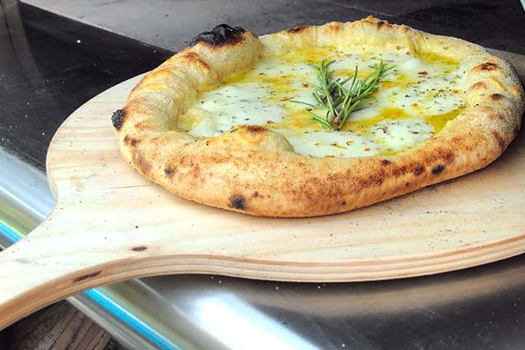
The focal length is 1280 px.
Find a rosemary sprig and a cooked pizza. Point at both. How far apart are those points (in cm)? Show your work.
Rosemary sprig: pixel (342, 94), depth ≈ 88.4 cm
Cooked pizza: pixel (317, 118), depth ≈ 86.1 cm
Offset across the image ≈ 2.3 cm
Depth offset = 88.4 − 86.1 = 2.3 cm
Total distance = √(offset across the image² + depth offset²) = √(2.3² + 2.3²) = 3.3 cm
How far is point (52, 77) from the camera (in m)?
1.075
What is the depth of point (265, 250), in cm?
78.9
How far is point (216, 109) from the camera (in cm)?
88.7
